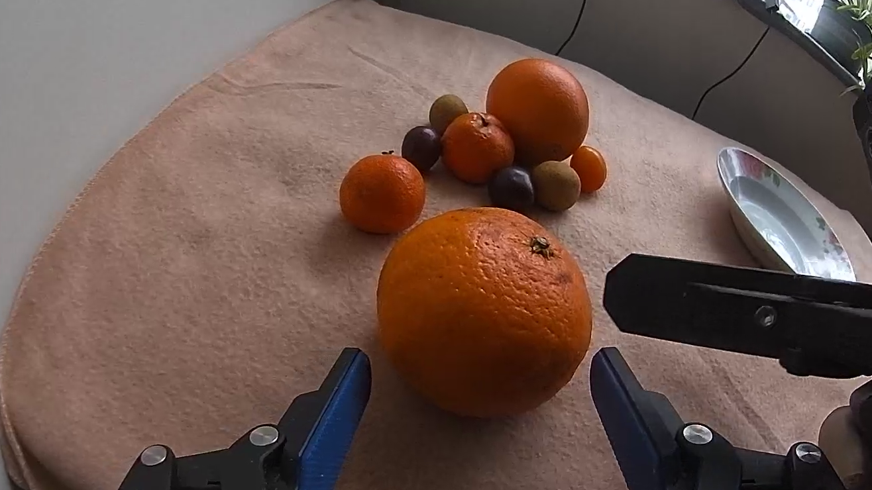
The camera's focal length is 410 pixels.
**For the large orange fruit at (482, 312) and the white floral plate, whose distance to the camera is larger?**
The white floral plate.

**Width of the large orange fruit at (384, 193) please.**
37 millimeters.

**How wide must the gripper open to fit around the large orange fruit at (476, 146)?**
38 millimeters.

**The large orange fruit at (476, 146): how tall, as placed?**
27 millimeters.

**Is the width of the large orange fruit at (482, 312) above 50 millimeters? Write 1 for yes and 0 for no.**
1

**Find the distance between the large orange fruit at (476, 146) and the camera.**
206 millimeters.

